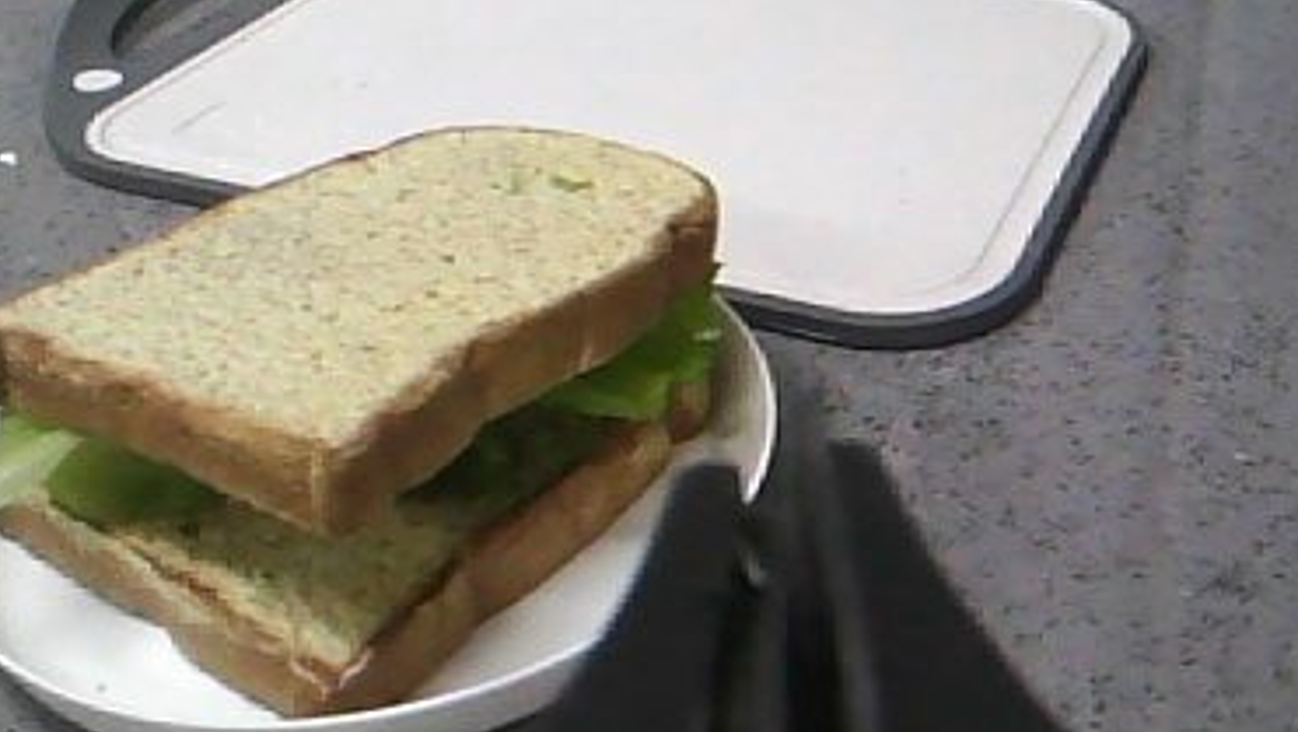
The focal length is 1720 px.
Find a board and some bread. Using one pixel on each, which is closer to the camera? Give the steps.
Board: at (659, 68), depth ≈ 59.5 cm
Bread: at (358, 302), depth ≈ 34.9 cm
Compare the depths: 34.9 < 59.5
Closer to the camera: bread
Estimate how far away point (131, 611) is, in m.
0.361
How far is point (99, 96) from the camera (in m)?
0.579
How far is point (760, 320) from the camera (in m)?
0.459
